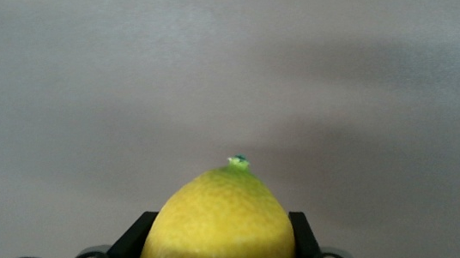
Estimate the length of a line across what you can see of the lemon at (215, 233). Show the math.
Real size ≈ 5.5 cm
Edges: (148, 233), (293, 233)
Size in pixels = 293 − 148 = 145 px
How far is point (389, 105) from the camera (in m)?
0.263
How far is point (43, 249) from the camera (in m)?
0.315
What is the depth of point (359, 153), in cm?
27.2
